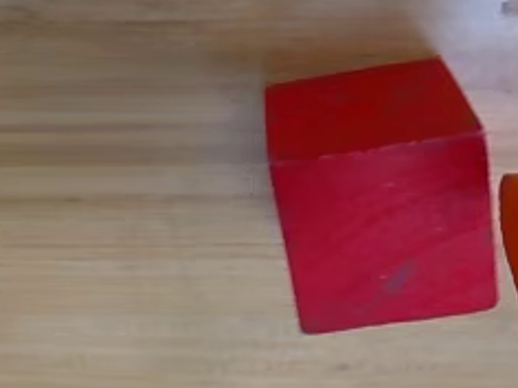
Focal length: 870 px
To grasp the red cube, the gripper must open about 4 cm.
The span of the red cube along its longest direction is 5 cm.
